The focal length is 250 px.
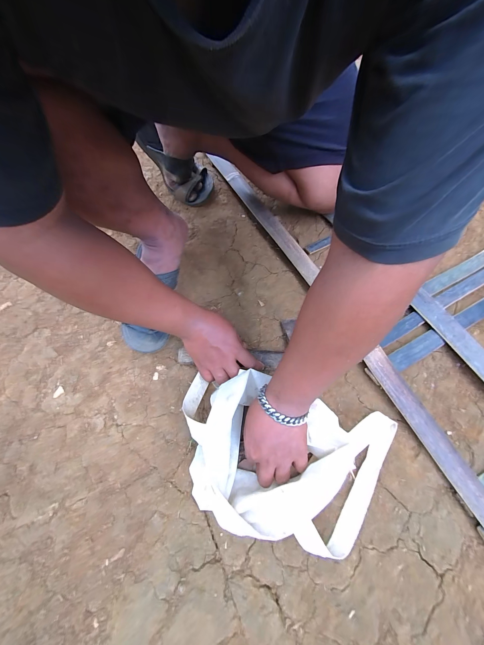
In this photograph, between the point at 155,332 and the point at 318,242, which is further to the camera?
the point at 318,242

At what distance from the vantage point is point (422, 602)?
338 mm

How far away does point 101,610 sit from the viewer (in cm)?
34.0

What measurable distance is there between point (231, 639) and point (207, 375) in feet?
1.121

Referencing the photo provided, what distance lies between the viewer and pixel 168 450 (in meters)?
0.421

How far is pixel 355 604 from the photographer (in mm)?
337

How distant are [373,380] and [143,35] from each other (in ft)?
1.683

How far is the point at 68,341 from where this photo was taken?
0.507 m

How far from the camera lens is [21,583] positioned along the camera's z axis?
358 mm

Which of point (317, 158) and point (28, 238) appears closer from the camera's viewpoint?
point (28, 238)

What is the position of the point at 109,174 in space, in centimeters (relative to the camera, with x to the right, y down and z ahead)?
(-16.3, -18.1, 30.3)

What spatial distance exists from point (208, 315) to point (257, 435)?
0.188m

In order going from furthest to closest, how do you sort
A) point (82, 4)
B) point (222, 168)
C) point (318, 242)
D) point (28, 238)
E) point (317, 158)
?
point (222, 168) > point (318, 242) > point (317, 158) > point (28, 238) > point (82, 4)

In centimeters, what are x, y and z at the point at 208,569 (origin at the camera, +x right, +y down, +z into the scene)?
(-4.7, 35.0, 35.0)

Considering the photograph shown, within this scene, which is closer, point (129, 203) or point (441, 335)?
point (129, 203)

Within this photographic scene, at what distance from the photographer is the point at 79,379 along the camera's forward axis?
0.472 meters

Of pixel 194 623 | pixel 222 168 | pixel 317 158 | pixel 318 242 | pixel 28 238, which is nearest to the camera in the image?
pixel 28 238

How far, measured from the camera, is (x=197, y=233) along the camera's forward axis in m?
0.604

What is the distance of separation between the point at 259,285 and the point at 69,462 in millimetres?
475

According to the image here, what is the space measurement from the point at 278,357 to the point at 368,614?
36.7cm

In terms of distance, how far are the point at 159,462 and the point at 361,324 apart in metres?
0.391

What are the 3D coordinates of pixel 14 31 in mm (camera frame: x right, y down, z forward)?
(-123, -157, 133)

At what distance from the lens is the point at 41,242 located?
21.0cm
